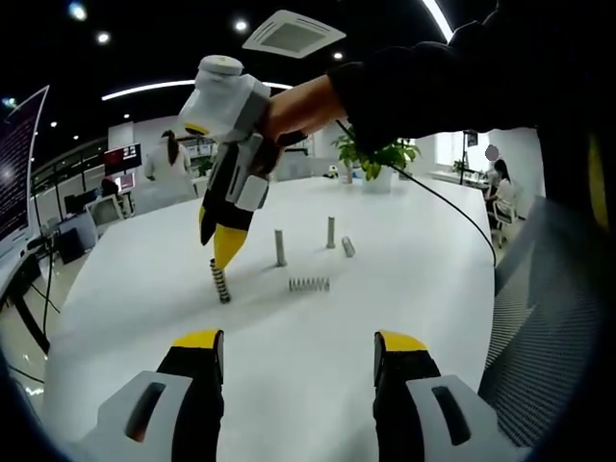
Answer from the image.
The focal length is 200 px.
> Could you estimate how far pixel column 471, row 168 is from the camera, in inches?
77.2
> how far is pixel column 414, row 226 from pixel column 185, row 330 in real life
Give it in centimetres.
50.5
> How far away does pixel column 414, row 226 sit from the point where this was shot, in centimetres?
45.1
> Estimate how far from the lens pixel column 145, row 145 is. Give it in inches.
144.6
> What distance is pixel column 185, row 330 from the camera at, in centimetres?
18.4
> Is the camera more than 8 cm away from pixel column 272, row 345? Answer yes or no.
yes
